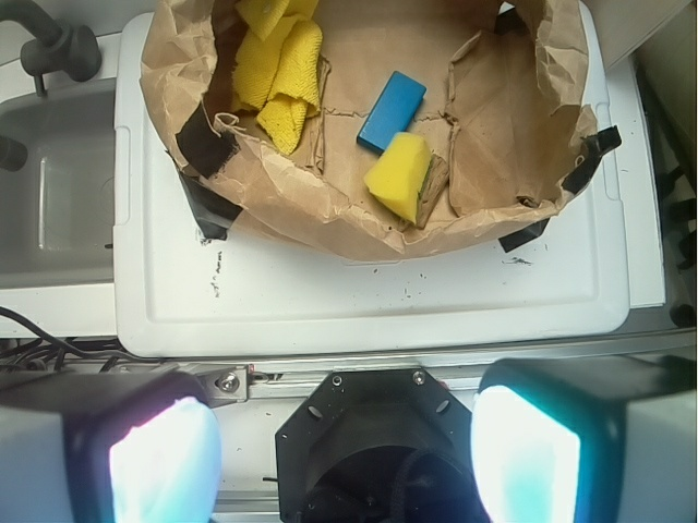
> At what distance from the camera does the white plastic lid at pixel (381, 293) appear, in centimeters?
27.9 centimeters
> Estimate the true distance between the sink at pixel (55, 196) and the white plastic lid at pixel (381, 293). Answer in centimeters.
32.0 centimeters
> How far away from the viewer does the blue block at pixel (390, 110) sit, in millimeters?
271 millimeters
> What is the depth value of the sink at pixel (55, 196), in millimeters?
327 millimeters
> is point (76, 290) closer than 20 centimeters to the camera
No
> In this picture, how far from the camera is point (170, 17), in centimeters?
18.0 centimeters
